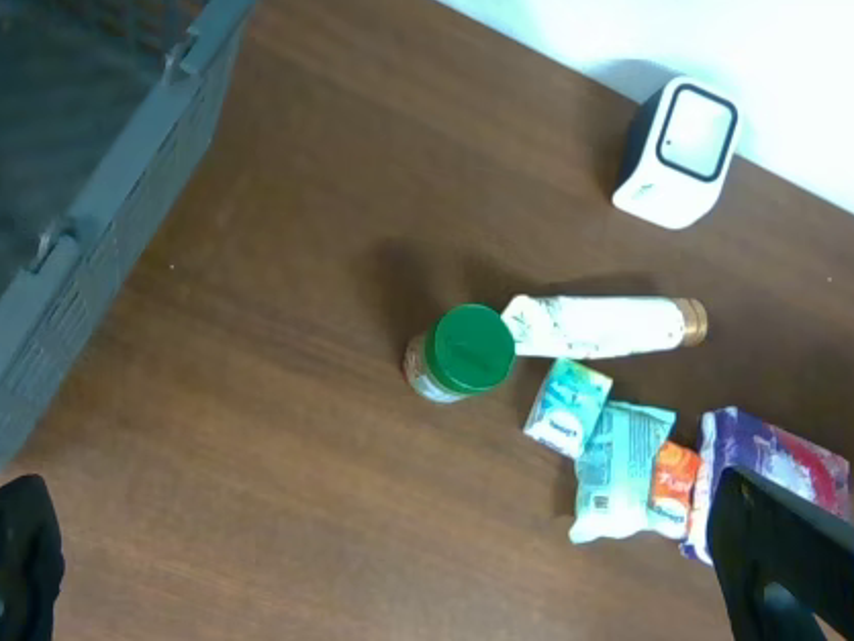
Operator check: the green round lid seen at 470,341 left or right of TCP?
Answer:
right
How much farther forward along the gripper's axis is the green round lid seen at 470,341 than the fingertips? (Unit: millimeters)
Answer:
361
